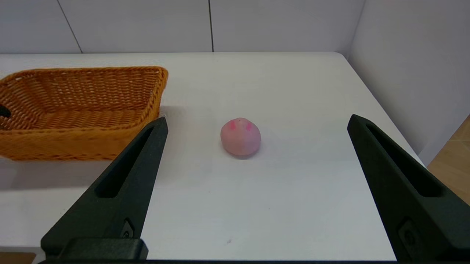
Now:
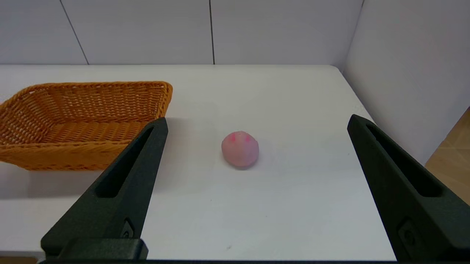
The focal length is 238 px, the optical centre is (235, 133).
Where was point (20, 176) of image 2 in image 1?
[5, 167]
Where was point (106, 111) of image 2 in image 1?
[98, 99]
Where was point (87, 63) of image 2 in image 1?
[81, 51]
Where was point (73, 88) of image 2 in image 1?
[63, 74]
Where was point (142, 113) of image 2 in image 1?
[136, 101]
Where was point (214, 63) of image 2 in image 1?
[213, 51]
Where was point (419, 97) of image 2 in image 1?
[433, 81]
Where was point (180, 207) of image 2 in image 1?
[175, 199]
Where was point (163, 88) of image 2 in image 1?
[158, 73]
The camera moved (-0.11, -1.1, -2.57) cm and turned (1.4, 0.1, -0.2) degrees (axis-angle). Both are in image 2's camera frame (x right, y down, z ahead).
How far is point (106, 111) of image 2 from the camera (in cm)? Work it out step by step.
In image 1: (98, 99)
Lens distortion: small
Without the rotation = (98, 99) rotated by (-1.4, -0.1, 0.2) degrees = (98, 104)
Parallax in x = 98 - 106 = -8 px, too small to triangulate
Estimated depth ~ 46.6 cm
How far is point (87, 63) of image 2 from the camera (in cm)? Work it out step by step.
In image 1: (81, 51)
Lens distortion: small
Without the rotation = (81, 51) rotated by (-1.4, -0.1, 0.2) degrees = (82, 57)
Parallax in y = 57 - 63 = -6 px, too small to triangulate
Estimated depth ~ 72.7 cm
